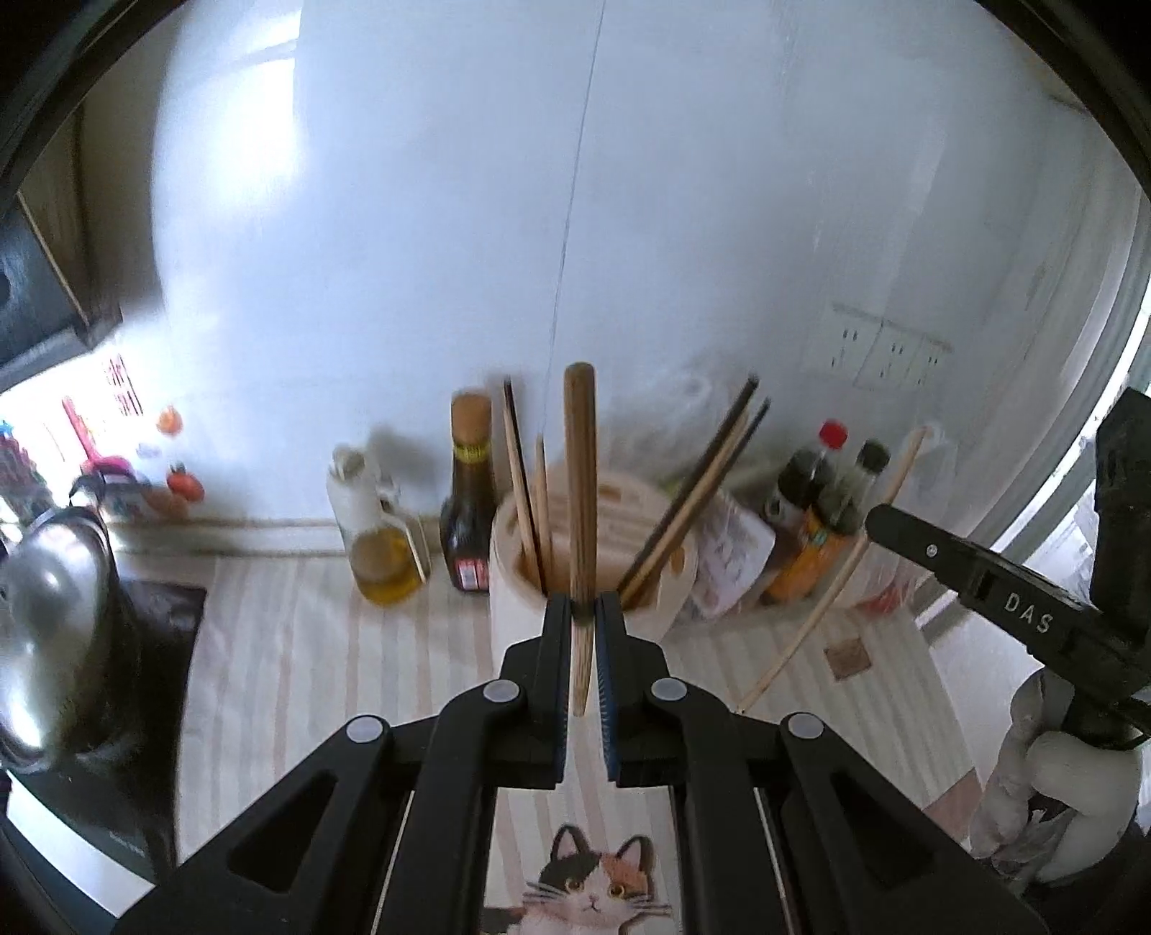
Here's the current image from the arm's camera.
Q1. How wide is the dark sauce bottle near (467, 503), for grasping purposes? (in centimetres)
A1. 4.1 cm

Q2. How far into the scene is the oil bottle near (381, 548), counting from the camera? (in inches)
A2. 15.3 in

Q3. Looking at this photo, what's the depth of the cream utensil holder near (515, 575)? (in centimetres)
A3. 27.8 cm

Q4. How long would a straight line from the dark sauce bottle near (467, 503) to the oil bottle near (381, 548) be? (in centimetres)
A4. 9.9 cm

